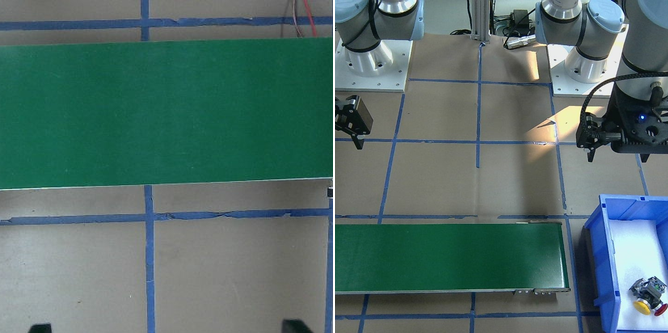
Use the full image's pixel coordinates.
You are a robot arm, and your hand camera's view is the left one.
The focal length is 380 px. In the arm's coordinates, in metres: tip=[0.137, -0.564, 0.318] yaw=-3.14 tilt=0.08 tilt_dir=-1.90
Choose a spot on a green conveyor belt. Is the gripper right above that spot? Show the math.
Green conveyor belt: at (119, 113)
Where the gripper would land: (141, 229)
Gap right in the picture ≈ -0.023 m
Gap up in the picture ≈ 0.135 m
Picture right, in the arm's axes = (cos(yaw), sin(yaw)) = (cos(-3.14), sin(-3.14)) = (-1.000, -0.002)
Picture up, in the arm's axes = (-sin(yaw), cos(yaw)) = (0.002, -1.000)
Move = gap right · picture right + gap up · picture up = -0.023 · (-1.000, -0.002) + 0.135 · (0.002, -1.000) = (0.023, -0.135) m
Target = tip + move = (0.137, -0.564) + (0.023, -0.135) = (0.160, -0.699) m
Distance to move = √(0.023² + (-0.135)²) = 0.137 m
Lined up (within 0.02 m)? 0.137 ≥ 0.02, so no
